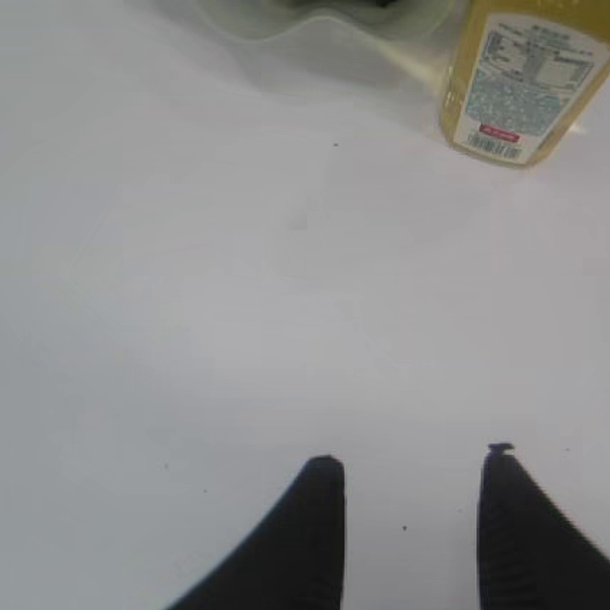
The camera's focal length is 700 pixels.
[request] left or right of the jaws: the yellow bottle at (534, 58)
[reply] Looks like right.
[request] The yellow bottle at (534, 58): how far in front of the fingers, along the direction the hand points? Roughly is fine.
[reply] 16 cm.
